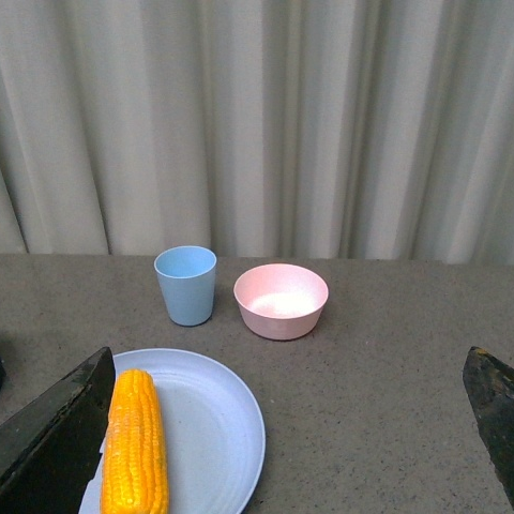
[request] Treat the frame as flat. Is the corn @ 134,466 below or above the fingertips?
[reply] below
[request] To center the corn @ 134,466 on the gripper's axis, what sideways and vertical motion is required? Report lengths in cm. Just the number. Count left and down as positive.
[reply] [9.3, 22.6]
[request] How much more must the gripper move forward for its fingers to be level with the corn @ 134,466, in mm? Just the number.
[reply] 125
